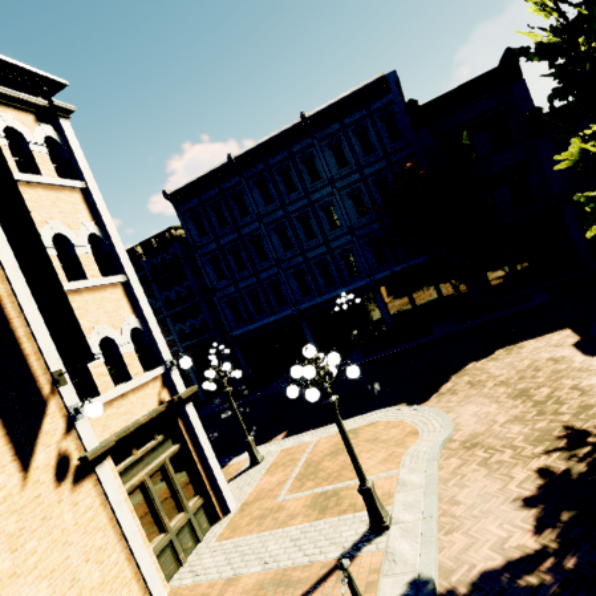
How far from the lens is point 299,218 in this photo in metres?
25.6

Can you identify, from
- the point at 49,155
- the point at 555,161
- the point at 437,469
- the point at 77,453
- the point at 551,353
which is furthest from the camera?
the point at 555,161

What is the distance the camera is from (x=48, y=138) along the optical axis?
421 inches

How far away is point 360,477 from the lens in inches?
307

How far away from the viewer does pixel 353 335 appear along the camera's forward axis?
2713cm

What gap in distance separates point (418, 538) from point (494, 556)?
1285 mm

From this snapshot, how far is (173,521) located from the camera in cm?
987

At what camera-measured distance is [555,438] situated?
27.7 feet

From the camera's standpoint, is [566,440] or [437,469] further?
[437,469]

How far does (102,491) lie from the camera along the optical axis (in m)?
8.27

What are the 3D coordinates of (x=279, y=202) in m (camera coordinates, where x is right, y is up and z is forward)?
(-1.07, 5.74, 25.70)

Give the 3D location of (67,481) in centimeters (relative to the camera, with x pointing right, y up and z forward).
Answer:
(-411, -328, 775)

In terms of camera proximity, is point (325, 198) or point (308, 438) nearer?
point (308, 438)

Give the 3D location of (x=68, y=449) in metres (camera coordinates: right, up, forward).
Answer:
(-4.21, -2.79, 7.99)

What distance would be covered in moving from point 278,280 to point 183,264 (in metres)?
7.08

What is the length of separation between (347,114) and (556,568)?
22830mm

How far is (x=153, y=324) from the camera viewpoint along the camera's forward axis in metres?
11.1

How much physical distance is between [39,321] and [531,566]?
925cm

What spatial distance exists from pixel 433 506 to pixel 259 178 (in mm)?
21881

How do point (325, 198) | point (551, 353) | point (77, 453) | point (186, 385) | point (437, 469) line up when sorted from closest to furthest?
point (77, 453), point (437, 469), point (551, 353), point (325, 198), point (186, 385)

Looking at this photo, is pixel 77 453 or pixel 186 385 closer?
pixel 77 453

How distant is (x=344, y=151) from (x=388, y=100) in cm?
351

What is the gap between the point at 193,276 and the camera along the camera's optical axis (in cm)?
2963
